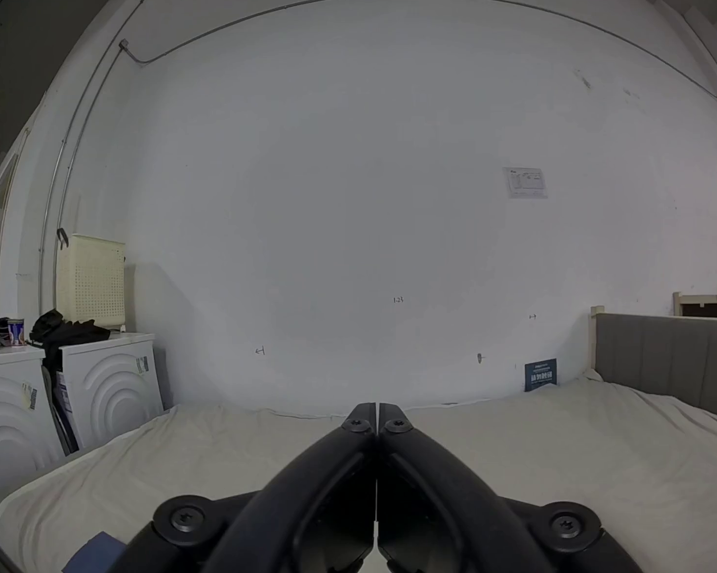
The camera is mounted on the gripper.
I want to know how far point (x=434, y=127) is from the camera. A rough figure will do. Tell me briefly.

Depth: 46 inches.

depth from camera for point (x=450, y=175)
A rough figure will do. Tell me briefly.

Around 45 inches.

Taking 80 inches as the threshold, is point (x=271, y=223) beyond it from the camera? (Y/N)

N

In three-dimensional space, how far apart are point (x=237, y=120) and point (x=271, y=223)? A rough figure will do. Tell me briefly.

Around 28 inches, point to point.

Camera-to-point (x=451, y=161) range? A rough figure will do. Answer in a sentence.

The depth is 45 inches.

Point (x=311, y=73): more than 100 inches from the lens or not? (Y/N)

N

